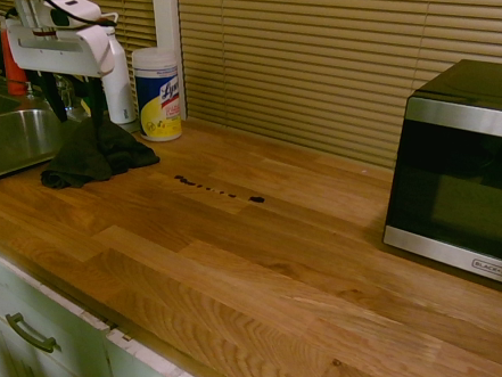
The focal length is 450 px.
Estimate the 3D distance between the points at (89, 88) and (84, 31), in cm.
10.0
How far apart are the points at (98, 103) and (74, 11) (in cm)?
15.8
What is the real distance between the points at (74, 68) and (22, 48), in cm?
11.2
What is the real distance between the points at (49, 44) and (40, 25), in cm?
4.8
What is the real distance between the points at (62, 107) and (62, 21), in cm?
19.4
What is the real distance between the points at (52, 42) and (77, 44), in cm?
5.4
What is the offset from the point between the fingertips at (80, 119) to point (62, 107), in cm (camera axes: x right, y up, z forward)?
-3.6, 2.3, 0.6
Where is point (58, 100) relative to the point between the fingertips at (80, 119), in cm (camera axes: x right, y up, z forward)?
-3.8, 3.3, -0.4
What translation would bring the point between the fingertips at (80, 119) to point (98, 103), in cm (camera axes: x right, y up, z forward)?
4.7, 1.8, -4.1
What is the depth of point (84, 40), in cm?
69.2
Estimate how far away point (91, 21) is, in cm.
69.9
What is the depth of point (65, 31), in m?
0.69
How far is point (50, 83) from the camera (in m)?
0.81
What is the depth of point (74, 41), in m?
0.71
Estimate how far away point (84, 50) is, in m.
0.71
